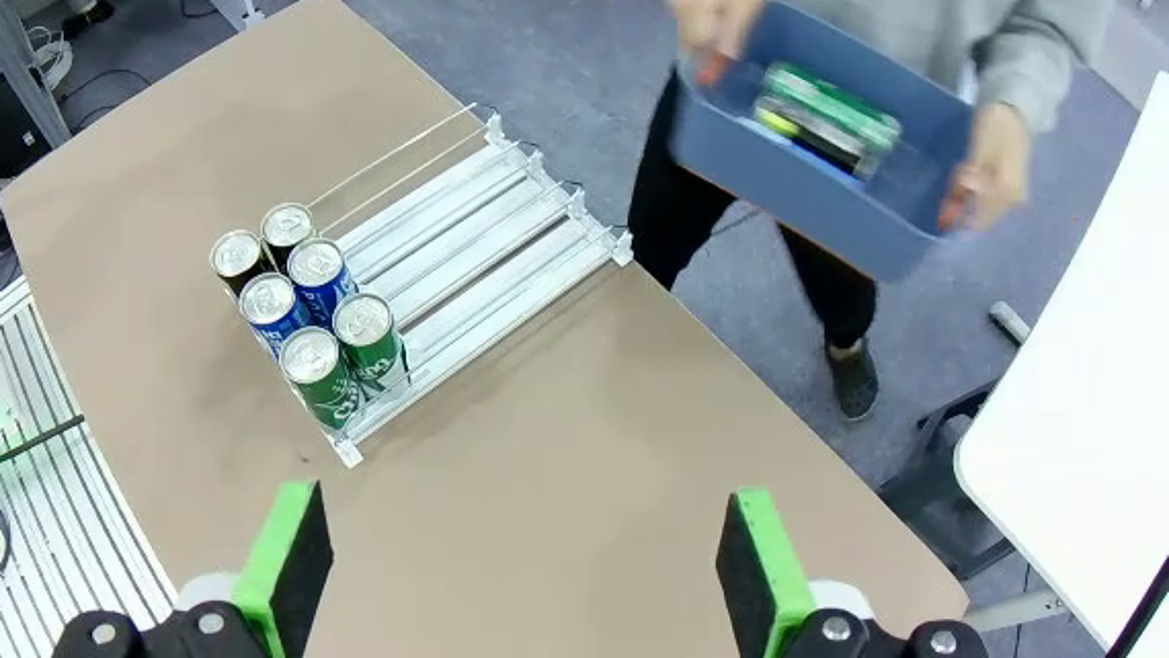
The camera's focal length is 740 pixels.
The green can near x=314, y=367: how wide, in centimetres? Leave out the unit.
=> 4.6
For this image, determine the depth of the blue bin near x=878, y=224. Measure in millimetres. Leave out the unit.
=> 583
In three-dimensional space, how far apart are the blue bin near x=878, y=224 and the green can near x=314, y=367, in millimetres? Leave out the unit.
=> 498
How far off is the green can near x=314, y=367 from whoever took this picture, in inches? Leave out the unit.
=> 23.5
